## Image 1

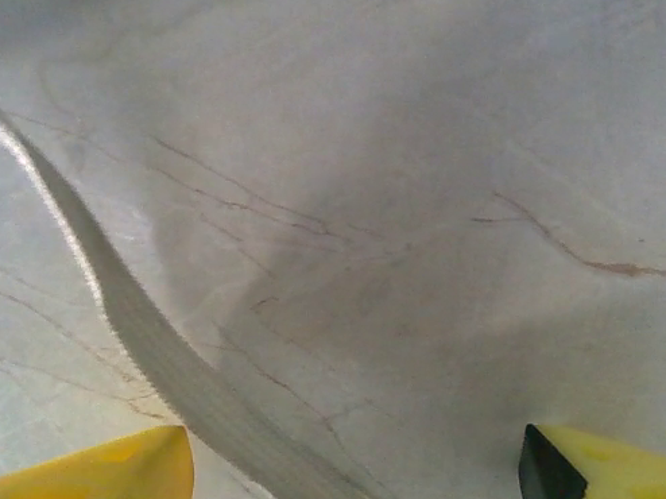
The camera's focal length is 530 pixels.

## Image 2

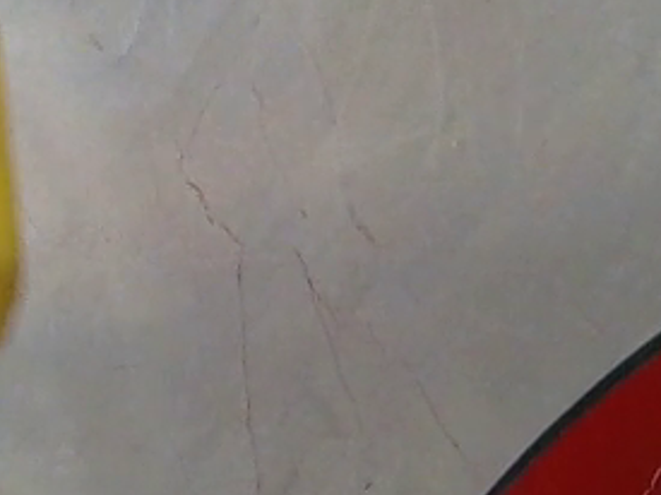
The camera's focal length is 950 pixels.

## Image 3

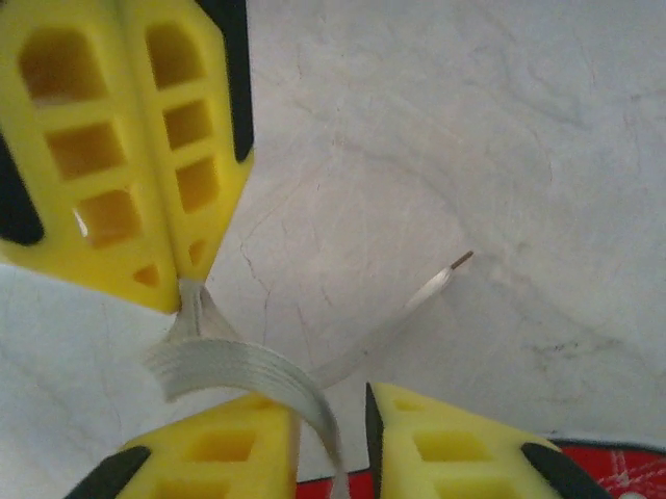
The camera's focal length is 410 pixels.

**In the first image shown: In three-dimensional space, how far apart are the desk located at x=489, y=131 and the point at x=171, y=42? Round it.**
5cm

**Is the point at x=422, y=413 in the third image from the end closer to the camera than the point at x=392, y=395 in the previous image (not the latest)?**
Yes

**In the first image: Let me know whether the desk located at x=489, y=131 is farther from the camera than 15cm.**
No

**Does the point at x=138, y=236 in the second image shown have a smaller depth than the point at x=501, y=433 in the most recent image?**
No

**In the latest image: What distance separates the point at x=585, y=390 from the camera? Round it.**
19cm

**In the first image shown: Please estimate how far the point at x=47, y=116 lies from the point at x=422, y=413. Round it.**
8cm

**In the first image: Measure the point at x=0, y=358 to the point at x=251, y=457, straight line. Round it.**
5cm

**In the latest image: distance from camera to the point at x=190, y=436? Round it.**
7cm

